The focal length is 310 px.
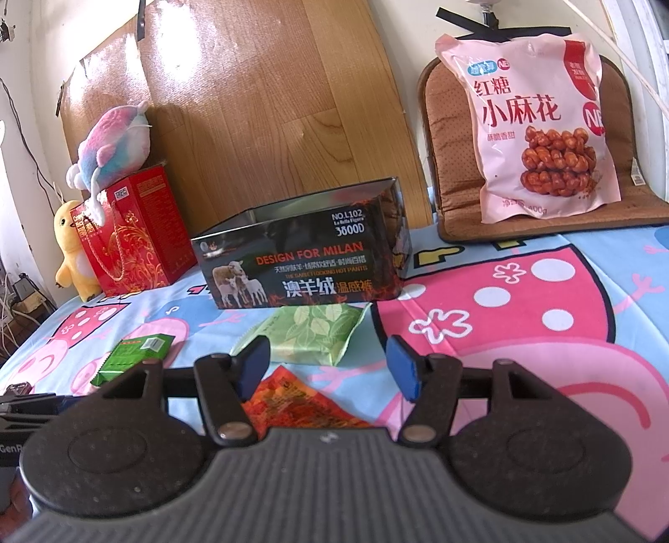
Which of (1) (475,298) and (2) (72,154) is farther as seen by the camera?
(2) (72,154)

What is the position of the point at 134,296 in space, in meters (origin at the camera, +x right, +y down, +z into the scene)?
(-0.323, 0.047, 0.453)

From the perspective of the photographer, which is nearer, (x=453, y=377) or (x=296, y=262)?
(x=453, y=377)

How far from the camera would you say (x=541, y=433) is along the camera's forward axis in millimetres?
48

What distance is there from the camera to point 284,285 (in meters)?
0.277

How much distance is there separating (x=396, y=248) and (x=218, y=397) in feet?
0.685

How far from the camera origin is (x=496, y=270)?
236mm

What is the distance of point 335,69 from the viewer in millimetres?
356

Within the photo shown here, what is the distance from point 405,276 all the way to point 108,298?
1.784 feet

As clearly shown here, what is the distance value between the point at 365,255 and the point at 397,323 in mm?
58

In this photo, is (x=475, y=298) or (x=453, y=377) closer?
(x=453, y=377)

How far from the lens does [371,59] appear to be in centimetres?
33.7

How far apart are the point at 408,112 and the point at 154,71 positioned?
443 mm

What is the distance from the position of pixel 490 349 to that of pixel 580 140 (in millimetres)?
272

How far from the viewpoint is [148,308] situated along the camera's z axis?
0.383 meters

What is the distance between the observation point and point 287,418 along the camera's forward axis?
5.94 inches

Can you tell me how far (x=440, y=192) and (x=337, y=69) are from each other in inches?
8.74

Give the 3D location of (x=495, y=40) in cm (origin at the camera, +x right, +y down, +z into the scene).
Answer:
(22.7, -30.8, 28.9)

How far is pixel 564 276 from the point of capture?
19.2 centimetres

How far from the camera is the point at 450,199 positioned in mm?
404

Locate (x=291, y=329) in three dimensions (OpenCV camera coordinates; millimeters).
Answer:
(-25, 42, 213)

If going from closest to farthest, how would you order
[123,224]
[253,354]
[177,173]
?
[253,354]
[123,224]
[177,173]

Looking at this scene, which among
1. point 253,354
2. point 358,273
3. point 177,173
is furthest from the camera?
point 177,173
